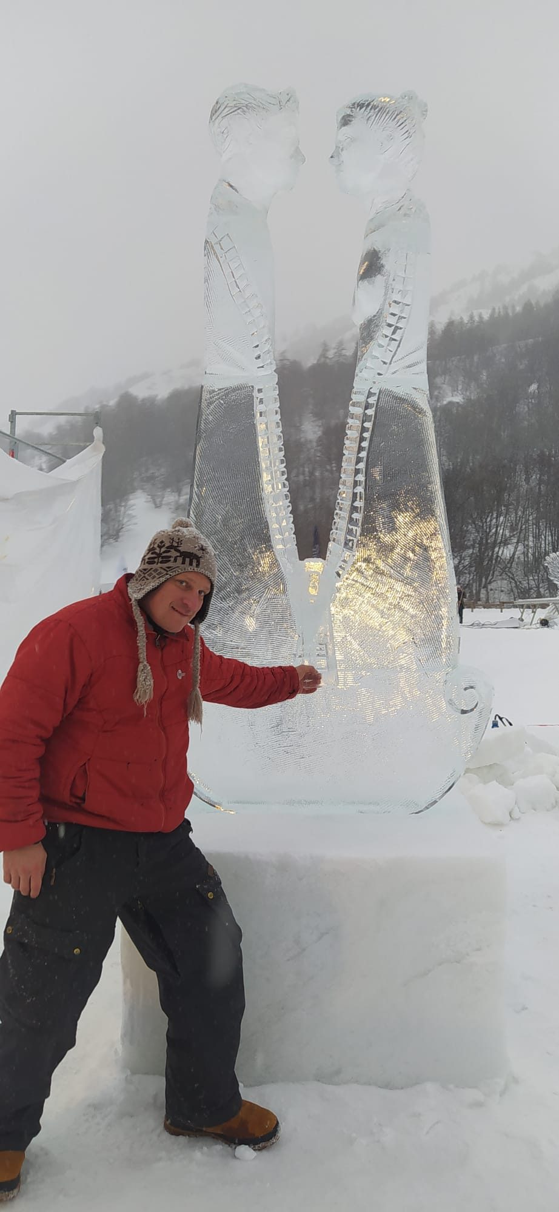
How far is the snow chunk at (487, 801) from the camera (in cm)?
325.2
